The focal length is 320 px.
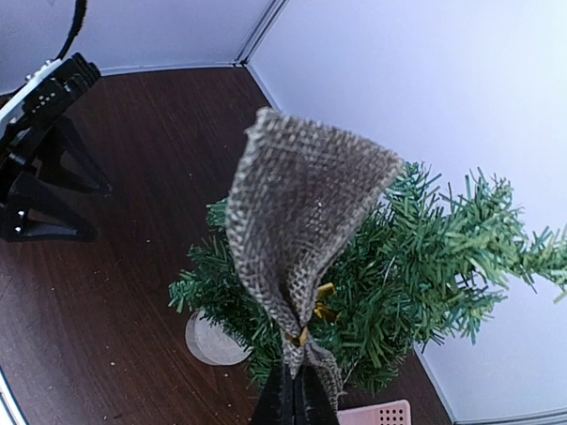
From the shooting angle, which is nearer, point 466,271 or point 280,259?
point 280,259

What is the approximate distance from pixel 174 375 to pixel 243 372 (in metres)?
0.11

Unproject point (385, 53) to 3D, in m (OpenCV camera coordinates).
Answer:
(0.203, -0.317, 0.560)

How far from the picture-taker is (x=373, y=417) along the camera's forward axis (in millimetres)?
520

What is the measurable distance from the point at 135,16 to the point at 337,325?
0.65 meters

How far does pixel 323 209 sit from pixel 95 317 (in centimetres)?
42.2

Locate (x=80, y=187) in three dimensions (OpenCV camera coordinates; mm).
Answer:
(-182, -22, 245)

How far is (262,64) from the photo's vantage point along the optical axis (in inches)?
31.13

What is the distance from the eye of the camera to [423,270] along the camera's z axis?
0.15 metres

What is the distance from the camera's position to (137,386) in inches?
14.22

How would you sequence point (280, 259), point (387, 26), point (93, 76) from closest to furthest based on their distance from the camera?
1. point (280, 259)
2. point (93, 76)
3. point (387, 26)

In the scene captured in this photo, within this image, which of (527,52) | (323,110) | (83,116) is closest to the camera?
(527,52)

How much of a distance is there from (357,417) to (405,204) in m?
0.52

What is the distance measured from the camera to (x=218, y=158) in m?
0.61

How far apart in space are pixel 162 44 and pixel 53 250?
0.50 m

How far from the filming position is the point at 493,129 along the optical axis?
46.1cm

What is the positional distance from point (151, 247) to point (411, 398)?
0.63 meters

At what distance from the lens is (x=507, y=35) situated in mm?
386

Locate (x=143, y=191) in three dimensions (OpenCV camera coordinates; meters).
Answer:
(-0.233, -0.034, 0.494)

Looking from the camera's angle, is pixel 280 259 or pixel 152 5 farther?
pixel 152 5

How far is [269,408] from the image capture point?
2.67 inches

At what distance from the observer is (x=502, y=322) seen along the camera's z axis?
52.6 centimetres
